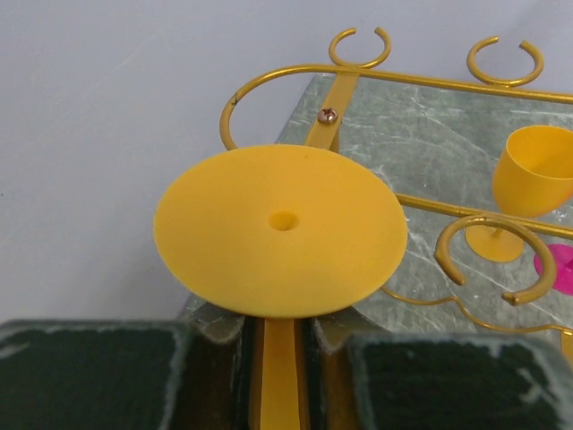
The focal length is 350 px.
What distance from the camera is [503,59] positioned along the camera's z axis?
658 mm

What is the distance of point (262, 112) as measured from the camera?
57.9 centimetres

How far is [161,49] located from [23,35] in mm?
130

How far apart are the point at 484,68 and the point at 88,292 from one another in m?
0.770

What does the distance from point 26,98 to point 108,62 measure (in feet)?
0.247

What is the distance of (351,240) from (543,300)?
0.458 m

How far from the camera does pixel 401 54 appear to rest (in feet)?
2.367

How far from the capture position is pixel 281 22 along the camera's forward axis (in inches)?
21.54

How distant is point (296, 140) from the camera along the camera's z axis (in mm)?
652

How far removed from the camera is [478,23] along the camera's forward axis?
0.628 meters

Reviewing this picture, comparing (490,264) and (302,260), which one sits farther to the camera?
(490,264)

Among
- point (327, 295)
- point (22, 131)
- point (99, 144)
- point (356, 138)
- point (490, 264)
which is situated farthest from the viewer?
point (356, 138)

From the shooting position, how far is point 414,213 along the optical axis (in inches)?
20.71

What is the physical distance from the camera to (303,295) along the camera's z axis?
84 mm

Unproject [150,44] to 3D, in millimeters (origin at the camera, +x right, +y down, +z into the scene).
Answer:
(-123, -158, 317)

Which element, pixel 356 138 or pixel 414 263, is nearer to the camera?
pixel 414 263

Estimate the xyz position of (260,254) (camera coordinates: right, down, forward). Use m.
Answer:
(-0.007, 0.010, 0.094)

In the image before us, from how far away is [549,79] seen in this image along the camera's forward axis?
656 millimetres

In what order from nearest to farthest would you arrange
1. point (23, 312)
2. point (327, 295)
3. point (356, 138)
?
1. point (327, 295)
2. point (23, 312)
3. point (356, 138)

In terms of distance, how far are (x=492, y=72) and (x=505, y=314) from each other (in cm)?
50.0

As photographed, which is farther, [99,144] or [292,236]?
[99,144]

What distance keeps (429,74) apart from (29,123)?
0.729 m

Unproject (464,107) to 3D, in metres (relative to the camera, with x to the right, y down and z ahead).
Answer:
(0.340, -0.210, 0.663)
